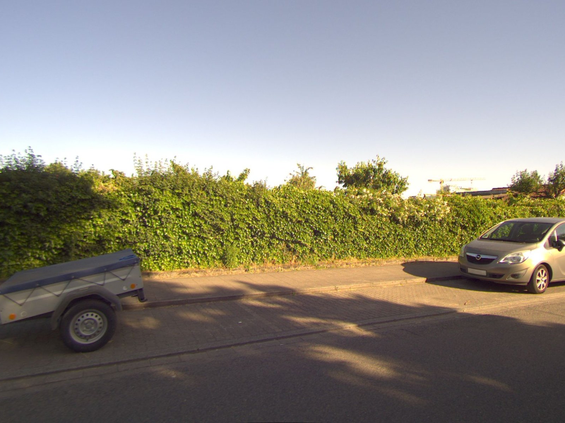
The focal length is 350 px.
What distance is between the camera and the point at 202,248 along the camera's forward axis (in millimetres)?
8204

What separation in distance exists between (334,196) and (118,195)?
18.4ft

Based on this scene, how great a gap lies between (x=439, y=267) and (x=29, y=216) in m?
9.19

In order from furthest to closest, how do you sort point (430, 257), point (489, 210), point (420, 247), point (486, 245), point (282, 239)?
point (489, 210), point (420, 247), point (430, 257), point (282, 239), point (486, 245)

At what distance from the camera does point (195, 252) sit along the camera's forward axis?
813 centimetres

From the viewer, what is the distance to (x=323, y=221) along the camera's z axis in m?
9.66

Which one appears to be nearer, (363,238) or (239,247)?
(239,247)

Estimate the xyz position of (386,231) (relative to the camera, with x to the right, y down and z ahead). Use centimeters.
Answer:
(323, 59, 1084)

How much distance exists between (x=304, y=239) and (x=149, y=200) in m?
4.07

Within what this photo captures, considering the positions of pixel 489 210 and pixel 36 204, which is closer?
pixel 36 204

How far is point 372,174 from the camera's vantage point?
1999cm

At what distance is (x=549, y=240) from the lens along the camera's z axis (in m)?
7.78

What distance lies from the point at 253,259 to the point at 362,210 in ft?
12.6

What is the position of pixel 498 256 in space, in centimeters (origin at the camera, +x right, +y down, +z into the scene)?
(462, 91, 743)

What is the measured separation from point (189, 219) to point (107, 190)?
71.3 inches

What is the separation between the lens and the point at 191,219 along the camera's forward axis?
26.8 ft

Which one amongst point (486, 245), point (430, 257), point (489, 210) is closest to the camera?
point (486, 245)

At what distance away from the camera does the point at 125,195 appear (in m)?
7.47

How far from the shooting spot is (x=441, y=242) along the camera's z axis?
1191cm

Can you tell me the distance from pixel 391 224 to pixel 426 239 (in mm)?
1589

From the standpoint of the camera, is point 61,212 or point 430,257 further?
point 430,257

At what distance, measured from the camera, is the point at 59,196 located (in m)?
6.92

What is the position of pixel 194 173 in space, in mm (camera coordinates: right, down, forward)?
(-2123, -877, 8327)
